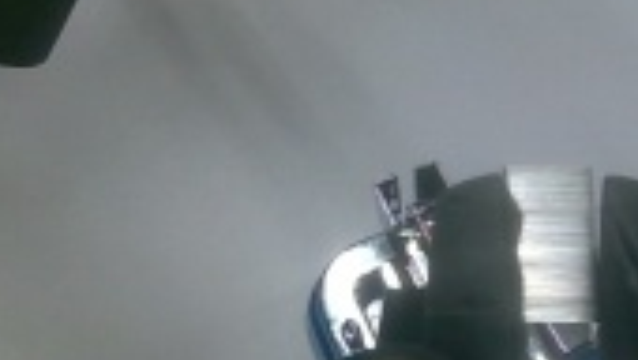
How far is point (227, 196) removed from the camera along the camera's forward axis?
23.1 cm

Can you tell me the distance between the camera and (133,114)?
0.26m

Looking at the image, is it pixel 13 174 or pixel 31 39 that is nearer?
pixel 31 39

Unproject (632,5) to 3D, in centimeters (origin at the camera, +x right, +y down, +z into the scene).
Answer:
(10.3, -5.8, 25.5)

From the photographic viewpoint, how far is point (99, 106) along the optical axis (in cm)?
26.1

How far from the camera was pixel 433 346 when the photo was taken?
75 millimetres

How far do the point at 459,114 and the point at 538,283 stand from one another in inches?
5.97

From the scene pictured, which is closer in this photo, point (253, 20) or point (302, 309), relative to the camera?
point (302, 309)

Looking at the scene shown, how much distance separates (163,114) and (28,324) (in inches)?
2.82

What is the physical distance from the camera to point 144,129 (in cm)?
25.2

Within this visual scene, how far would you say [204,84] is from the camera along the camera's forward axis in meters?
0.26

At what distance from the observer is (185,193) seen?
0.768 feet

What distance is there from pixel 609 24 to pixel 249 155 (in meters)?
0.12

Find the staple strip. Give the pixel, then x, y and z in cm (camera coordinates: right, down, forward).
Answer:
[549, 238], at (2.7, 0.7, 9.2)

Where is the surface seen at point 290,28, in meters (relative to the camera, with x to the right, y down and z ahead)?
(-0.008, -0.049, 0.272)

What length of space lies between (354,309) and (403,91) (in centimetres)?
8.6

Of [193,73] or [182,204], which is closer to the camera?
[182,204]

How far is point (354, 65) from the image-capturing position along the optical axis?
0.26 metres
